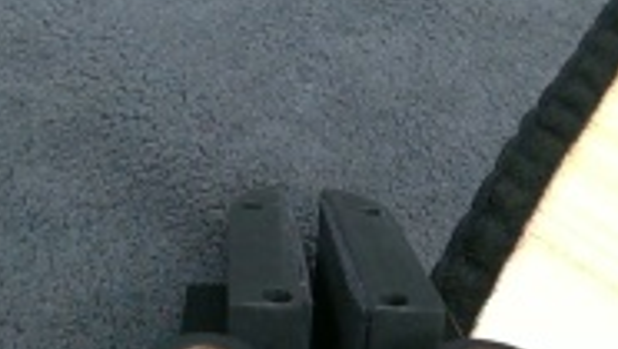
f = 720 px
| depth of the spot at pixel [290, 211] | 94mm |
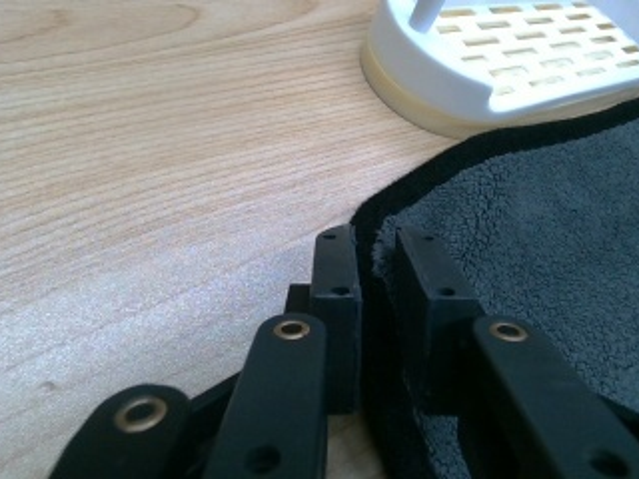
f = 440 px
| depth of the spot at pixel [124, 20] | 147mm |
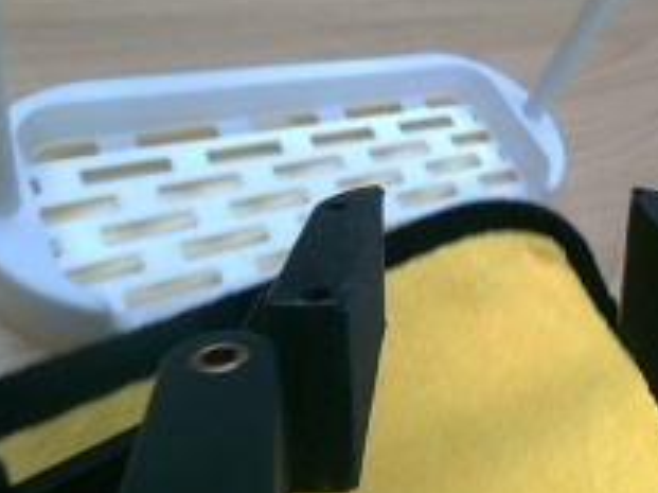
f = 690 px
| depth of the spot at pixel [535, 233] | 200mm |
